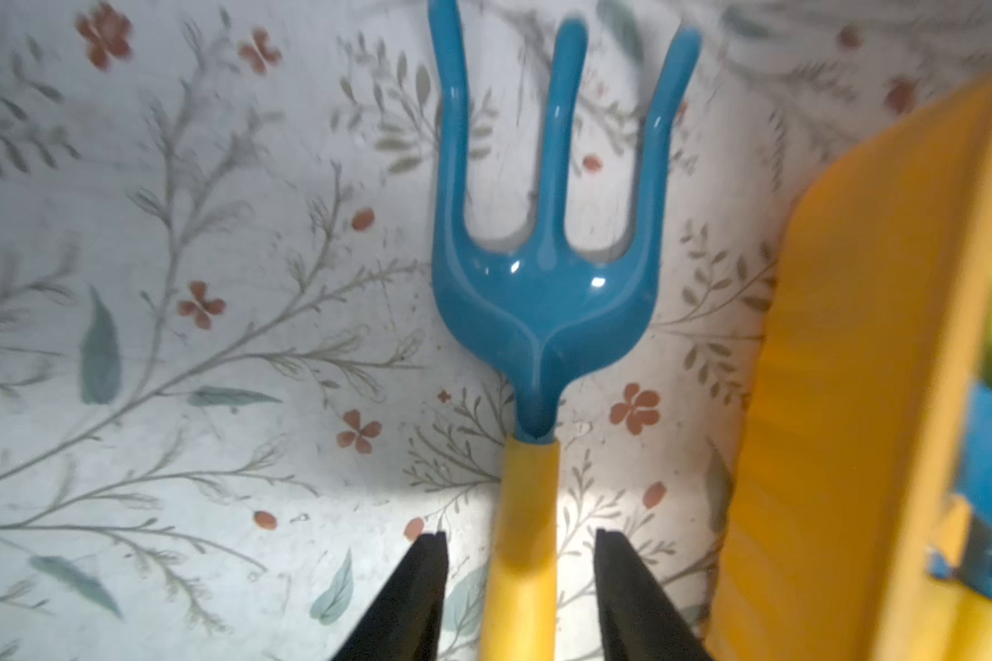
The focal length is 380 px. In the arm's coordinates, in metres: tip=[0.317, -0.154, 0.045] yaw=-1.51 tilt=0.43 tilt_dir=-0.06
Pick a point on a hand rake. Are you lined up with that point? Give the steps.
Hand rake: at (545, 293)
Going straight down, the gripper lands at: (512, 519)
Gap right in the image ~ 0.012 m
Gap up in the image ~ 0.061 m
Image right, in the arm's axes = (cos(yaw), sin(yaw)) = (cos(-1.51), sin(-1.51)) = (0.061, -0.998)
Image up, in the arm's axes = (-sin(yaw), cos(yaw)) = (0.998, 0.061)
Move = gap right * image right + gap up * image up = 0.012 * (0.061, -0.998) + 0.061 * (0.998, 0.061) = (0.062, -0.008) m
Goal = tip + move = (0.317, -0.154) + (0.062, -0.008) = (0.379, -0.162) m
Length of the move = sqrt(0.062**2 + (-0.008)**2) = 0.063 m
Lined up (within 0.02 m)? 0.063 >= 0.02, so no
